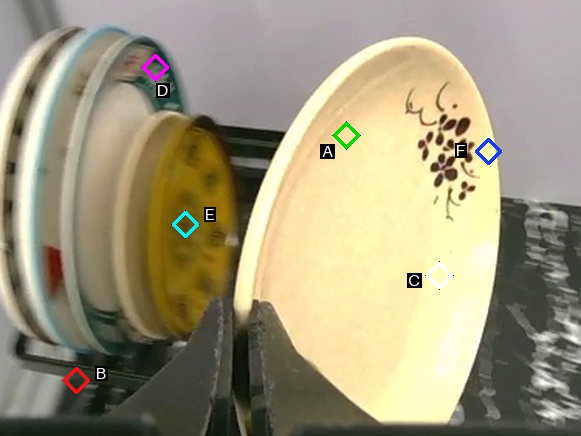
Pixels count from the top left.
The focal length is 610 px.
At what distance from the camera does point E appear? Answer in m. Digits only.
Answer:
0.406
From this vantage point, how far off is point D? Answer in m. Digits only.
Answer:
0.396
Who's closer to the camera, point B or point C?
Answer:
point C
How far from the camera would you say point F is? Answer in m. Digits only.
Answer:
0.231
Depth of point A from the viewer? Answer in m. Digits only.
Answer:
0.182
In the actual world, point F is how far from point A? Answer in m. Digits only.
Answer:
0.075
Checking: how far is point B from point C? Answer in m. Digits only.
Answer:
0.493
